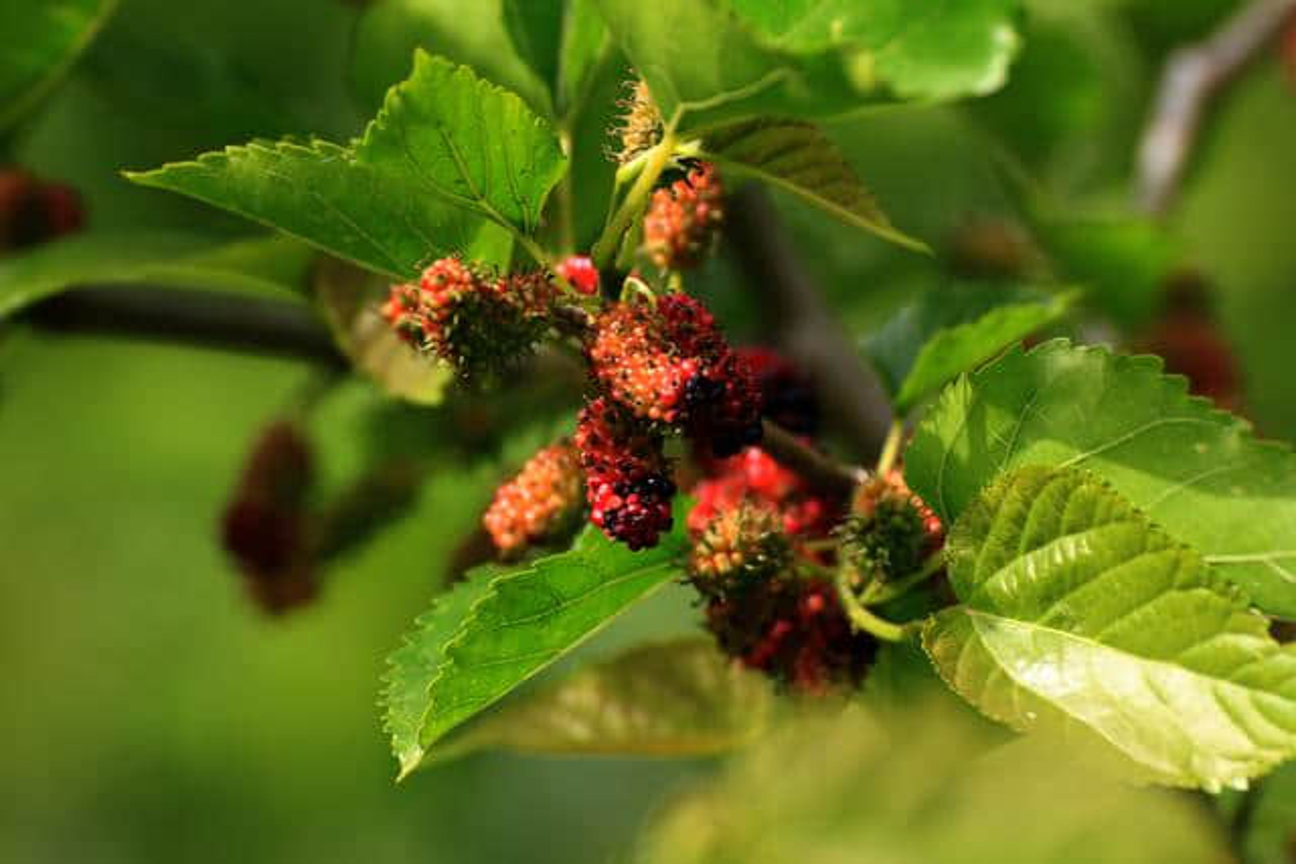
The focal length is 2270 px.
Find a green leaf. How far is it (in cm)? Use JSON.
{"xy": [395, 175], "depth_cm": 29.6}
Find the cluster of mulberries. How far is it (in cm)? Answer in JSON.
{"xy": [768, 575], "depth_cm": 32.1}
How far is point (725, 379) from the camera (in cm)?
30.3
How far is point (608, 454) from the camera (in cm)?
30.4
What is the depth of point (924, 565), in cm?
32.0
